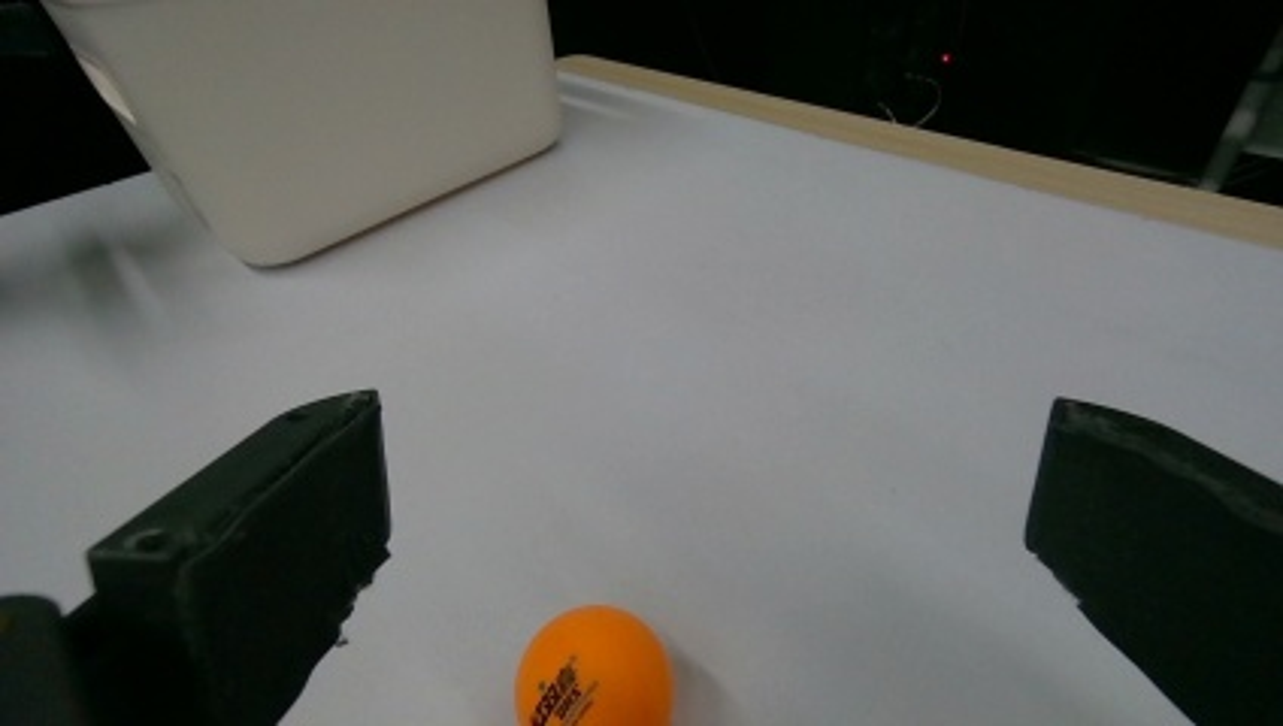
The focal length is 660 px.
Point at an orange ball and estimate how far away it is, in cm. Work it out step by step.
Pixel: (594, 673)
Edges: (518, 665), (670, 665)
Apparent size = 670 − 518 = 152 px
Physical size ≈ 3.8 cm
Distance from the camera = focal length × physical size / apparent size = 660 × 3.8 / 152 = 16.5 cm
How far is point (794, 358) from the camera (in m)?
0.285
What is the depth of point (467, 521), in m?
0.235
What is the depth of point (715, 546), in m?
0.219
